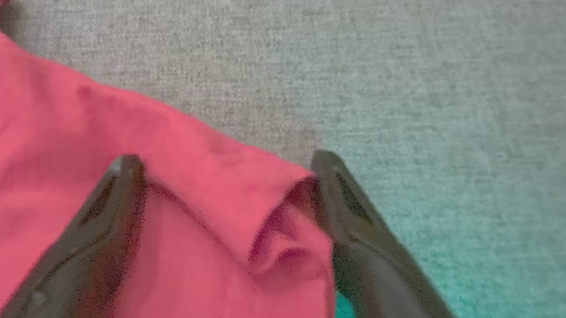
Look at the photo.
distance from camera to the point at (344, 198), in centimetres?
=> About 9.1 centimetres.
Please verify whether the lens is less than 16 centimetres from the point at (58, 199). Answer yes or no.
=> yes
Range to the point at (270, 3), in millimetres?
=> Approximately 122 millimetres.
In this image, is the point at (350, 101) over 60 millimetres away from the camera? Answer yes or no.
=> yes
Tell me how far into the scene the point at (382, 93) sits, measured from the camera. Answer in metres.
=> 0.112 metres or so.
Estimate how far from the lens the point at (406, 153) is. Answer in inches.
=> 4.2 inches, roughly.
